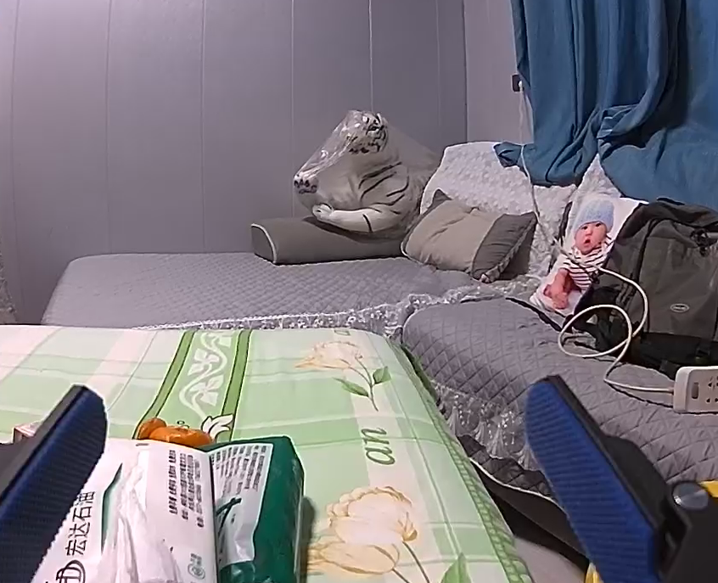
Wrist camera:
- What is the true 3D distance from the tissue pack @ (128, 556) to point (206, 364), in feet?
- roughly 1.5 feet
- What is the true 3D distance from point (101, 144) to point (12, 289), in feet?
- roughly 2.3 feet
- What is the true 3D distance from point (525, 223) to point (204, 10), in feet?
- roughly 5.1 feet
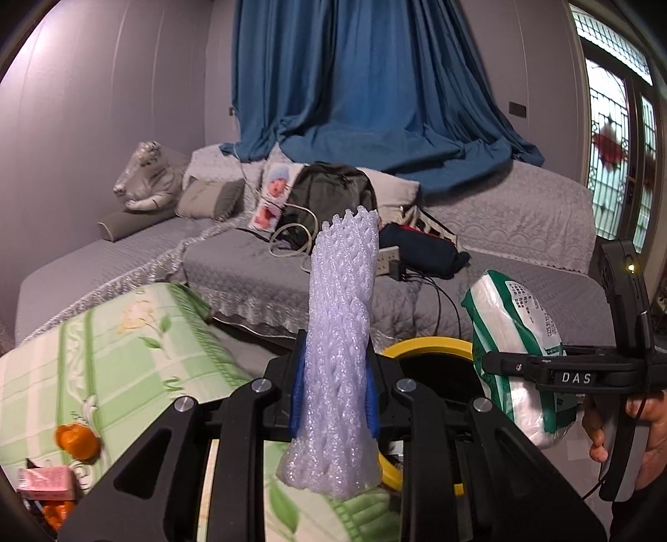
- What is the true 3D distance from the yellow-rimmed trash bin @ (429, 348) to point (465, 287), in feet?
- roughly 1.4 feet
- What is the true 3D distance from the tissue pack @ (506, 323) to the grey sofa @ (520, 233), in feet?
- roughly 3.7 feet
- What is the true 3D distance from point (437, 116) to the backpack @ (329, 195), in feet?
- roughly 2.7 feet
